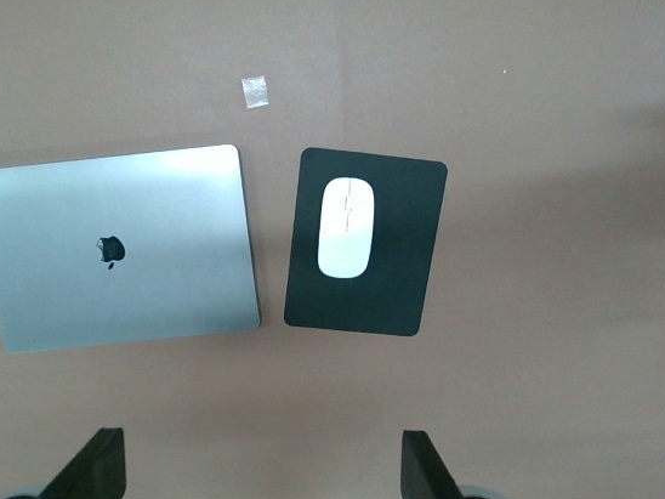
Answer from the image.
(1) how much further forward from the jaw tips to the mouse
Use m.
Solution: approximately 0.370 metres
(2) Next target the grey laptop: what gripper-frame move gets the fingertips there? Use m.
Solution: left 0.175 metres, up 0.049 metres, forward 0.361 metres
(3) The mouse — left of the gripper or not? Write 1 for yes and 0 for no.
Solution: 0
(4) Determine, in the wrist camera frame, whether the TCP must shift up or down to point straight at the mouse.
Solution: up
